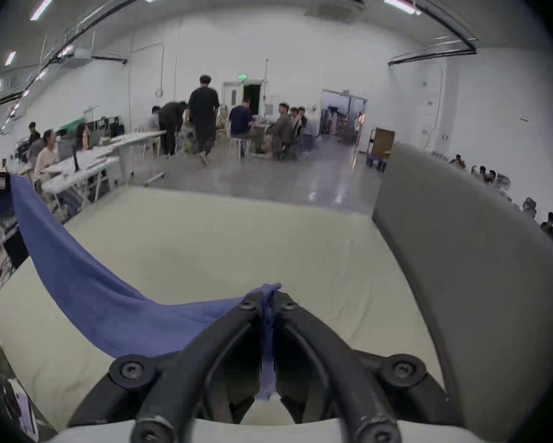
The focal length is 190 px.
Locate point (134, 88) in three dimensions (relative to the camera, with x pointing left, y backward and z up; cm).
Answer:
(588.5, -493.6, 547.3)

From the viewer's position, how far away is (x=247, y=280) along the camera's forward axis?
66.3cm

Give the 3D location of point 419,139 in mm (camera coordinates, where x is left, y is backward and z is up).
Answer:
(-5621, -5467, 3073)

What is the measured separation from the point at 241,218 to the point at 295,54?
6.670 m

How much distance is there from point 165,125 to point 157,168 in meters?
0.971

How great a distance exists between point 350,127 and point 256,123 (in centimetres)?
409.3

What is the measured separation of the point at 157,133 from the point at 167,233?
2.259 meters

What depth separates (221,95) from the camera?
5.460 meters

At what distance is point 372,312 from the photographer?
1.881ft

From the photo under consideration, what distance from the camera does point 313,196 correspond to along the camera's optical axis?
2.650 meters

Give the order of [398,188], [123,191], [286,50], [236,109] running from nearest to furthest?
[398,188] < [123,191] < [236,109] < [286,50]

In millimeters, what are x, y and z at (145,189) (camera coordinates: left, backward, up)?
(1007, -1202, 239)

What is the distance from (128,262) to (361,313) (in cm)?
93.3

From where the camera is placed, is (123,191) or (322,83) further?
(322,83)

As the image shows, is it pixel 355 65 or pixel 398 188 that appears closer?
pixel 398 188

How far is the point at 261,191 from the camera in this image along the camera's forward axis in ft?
8.505

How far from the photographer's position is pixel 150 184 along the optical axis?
7.786 feet

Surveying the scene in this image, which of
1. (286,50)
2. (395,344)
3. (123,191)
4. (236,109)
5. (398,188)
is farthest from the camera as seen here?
(286,50)

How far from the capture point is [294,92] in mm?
5374

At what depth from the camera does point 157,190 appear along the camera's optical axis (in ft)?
3.968

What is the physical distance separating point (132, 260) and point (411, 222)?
1255mm

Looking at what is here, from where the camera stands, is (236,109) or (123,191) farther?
(236,109)

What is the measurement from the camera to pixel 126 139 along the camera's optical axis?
5.913ft
